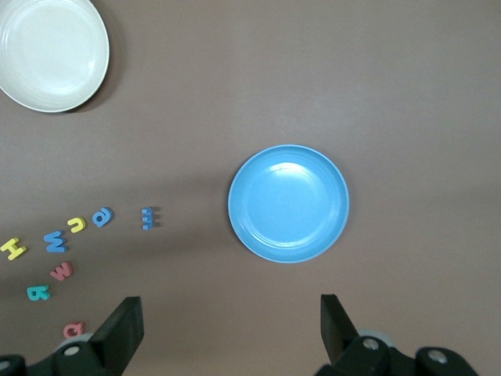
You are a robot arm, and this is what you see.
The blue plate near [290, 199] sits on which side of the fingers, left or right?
Right.
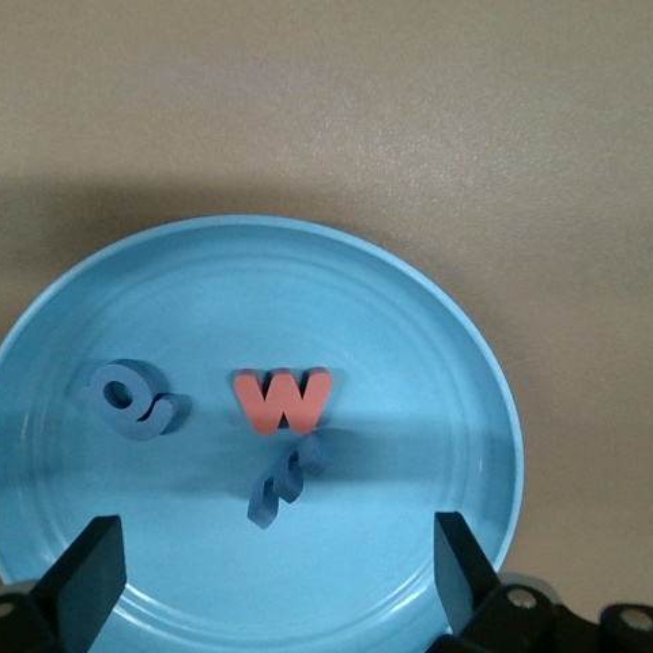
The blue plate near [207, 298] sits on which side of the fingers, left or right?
Left.
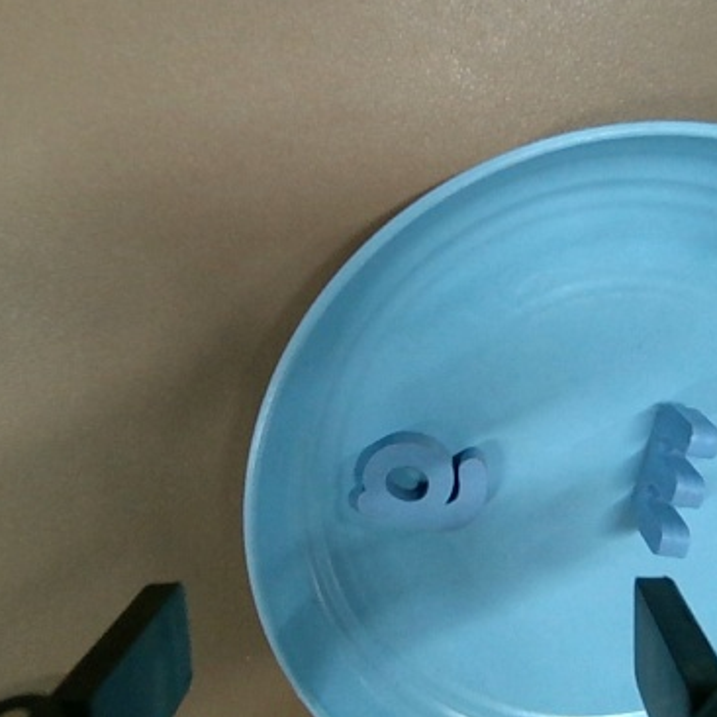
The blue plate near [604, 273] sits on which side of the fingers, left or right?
Right.
